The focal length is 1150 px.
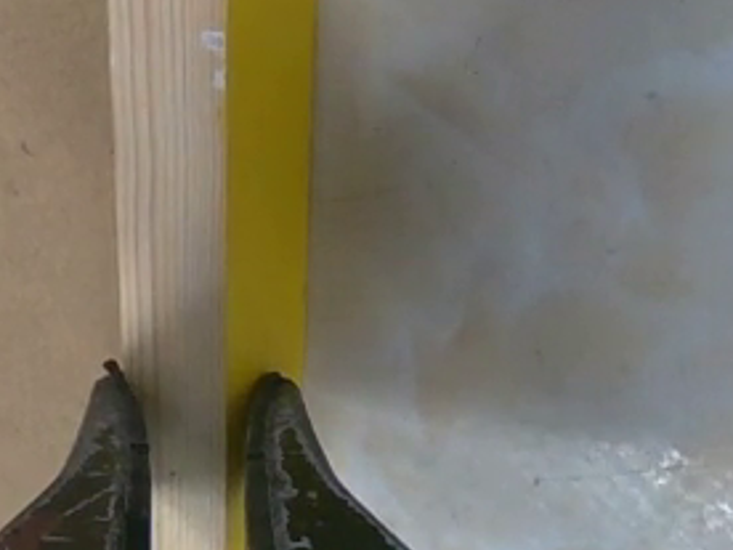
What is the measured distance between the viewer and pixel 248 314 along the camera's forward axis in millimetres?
136

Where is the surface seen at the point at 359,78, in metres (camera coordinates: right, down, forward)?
(-0.001, -0.023, 0.133)

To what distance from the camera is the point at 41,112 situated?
0.486ft

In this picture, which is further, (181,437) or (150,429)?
(150,429)

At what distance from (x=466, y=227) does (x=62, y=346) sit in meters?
0.065

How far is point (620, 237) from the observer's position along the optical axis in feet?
0.419

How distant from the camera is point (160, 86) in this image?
0.405 ft

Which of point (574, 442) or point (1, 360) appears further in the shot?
point (1, 360)

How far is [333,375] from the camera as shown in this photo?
0.501ft

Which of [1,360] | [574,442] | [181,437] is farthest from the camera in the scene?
[1,360]

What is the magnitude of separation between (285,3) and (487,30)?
0.022 meters

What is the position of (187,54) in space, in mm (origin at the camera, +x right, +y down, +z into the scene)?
(-19, -23, 120)

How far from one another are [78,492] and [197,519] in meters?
0.012

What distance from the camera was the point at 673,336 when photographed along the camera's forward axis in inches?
5.12

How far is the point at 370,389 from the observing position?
0.496 feet

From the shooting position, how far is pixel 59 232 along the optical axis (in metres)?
0.155

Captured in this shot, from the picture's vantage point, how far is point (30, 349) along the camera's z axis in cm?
16.8

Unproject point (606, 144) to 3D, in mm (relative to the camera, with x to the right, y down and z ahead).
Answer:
(25, -14, 124)

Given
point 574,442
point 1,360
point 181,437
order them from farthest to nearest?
point 1,360 → point 574,442 → point 181,437

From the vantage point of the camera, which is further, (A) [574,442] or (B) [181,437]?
(A) [574,442]

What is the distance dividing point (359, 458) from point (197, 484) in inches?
2.12

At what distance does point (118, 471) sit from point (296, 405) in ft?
0.097

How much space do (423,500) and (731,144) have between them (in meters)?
0.064
